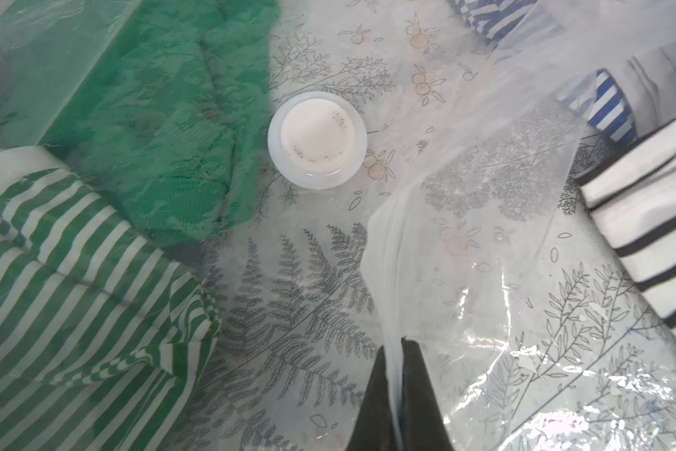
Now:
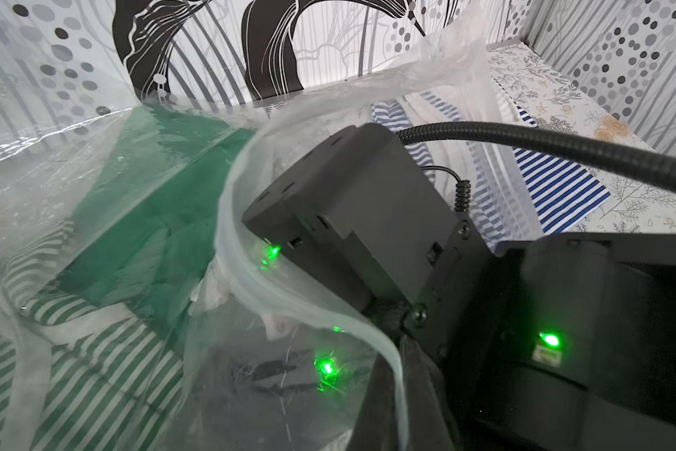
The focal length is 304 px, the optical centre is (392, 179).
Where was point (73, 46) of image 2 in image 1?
out of view
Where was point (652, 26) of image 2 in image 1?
out of view
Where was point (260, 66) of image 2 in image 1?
out of view
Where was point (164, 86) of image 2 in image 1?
out of view
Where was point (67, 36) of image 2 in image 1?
out of view
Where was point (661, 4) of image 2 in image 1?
out of view
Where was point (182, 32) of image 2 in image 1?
out of view
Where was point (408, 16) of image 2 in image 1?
out of view
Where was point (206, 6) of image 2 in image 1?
out of view
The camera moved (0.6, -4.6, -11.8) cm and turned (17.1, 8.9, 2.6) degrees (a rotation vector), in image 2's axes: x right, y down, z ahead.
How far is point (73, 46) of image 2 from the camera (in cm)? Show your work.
Same point in image 1: out of view, so can't triangulate
Depth by eye ≈ 32.4 cm
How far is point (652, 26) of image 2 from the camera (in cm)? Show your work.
Same point in image 1: out of view, so can't triangulate
Depth by eye ≈ 50.4 cm
